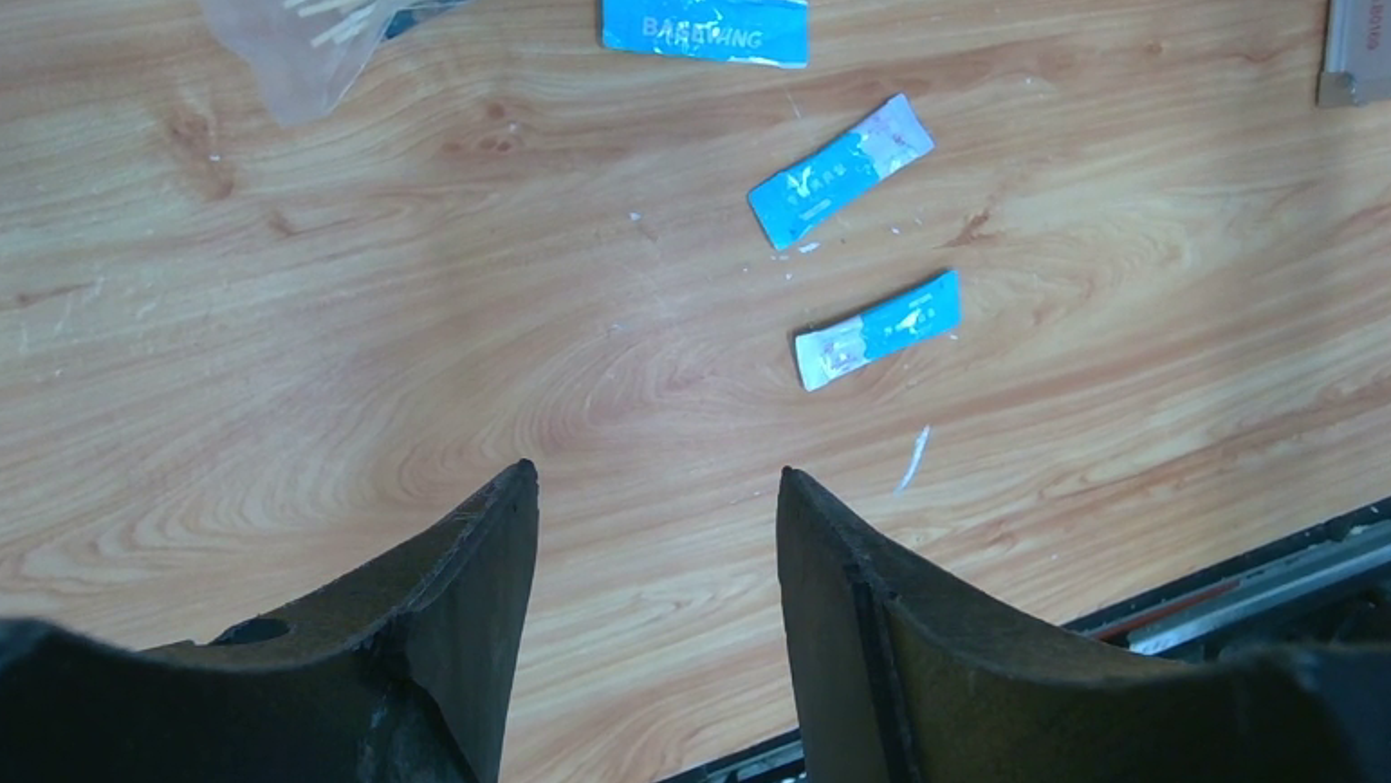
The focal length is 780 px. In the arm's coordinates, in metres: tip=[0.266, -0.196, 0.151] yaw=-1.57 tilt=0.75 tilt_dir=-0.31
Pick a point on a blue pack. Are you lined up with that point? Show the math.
Blue pack: pixel (666, 17)
Spot straight below the gripper: (549, 371)
Error right in the picture ≈ 0.040 m
Error up in the picture ≈ 0.122 m
Picture right, in the arm's axes = (cos(yaw), sin(yaw)) = (cos(-1.57), sin(-1.57)) = (0.001, -1.000)
Picture up, in the arm's axes = (-sin(yaw), cos(yaw)) = (1.000, 0.001)
Move = error right · picture right + error up · picture up = 0.040 · (0.001, -1.000) + 0.122 · (1.000, 0.001) = (0.122, -0.040) m
Target = tip + move = (0.266, -0.196) + (0.122, -0.040) = (0.388, -0.236) m
Length of the move = √(0.122² + (-0.040)²) = 0.128 m
Lined up (within 0.02 m)? 0.128 ≥ 0.02, so no
